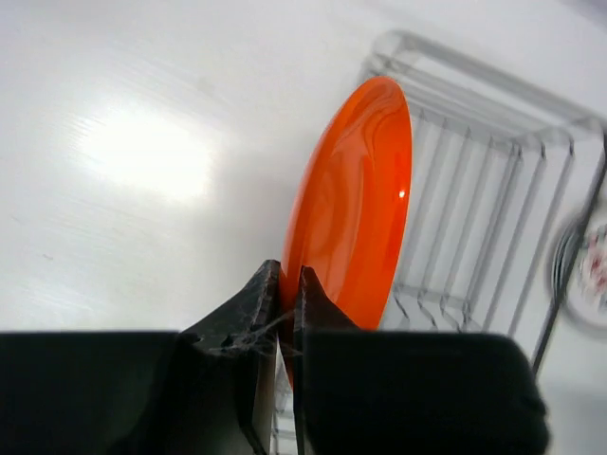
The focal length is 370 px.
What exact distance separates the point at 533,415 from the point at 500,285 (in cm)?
50.0

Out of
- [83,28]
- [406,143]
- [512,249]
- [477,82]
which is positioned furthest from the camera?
[512,249]

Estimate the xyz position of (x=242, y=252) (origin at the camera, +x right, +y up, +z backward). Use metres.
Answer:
(-0.066, -0.023, -0.400)

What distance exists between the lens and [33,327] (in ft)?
1.206

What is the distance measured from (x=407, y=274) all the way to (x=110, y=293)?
326mm

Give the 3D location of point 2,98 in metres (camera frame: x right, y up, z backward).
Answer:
(-0.275, 0.122, -0.337)

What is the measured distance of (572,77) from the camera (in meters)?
0.454

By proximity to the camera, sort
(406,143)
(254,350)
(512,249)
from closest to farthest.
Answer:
(254,350), (406,143), (512,249)

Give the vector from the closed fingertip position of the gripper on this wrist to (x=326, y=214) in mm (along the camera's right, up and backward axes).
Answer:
(17, 24, -30)

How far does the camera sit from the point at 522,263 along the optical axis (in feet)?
1.551

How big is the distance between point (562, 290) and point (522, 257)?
0.069 m

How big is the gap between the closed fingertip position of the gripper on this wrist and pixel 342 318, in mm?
62

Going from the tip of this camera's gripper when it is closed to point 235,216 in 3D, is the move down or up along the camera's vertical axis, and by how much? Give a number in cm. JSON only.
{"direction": "up", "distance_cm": 3.2}

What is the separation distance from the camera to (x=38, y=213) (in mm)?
355

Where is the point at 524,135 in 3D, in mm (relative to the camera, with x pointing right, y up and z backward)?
(270, 117, -449)

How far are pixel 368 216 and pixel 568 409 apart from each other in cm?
53.4

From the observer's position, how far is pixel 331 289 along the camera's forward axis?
0.648 feet

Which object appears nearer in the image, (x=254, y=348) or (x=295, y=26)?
(x=254, y=348)

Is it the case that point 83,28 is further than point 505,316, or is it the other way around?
point 505,316

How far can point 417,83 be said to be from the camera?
41.2cm

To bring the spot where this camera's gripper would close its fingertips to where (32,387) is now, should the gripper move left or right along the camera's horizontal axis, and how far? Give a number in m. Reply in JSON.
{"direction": "left", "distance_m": 0.017}

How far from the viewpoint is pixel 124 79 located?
35.5 centimetres

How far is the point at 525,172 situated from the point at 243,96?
0.351 meters

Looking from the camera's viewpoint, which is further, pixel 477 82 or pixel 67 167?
pixel 477 82

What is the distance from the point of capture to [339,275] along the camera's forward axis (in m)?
0.201

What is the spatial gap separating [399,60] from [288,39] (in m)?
0.123

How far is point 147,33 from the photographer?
354 millimetres
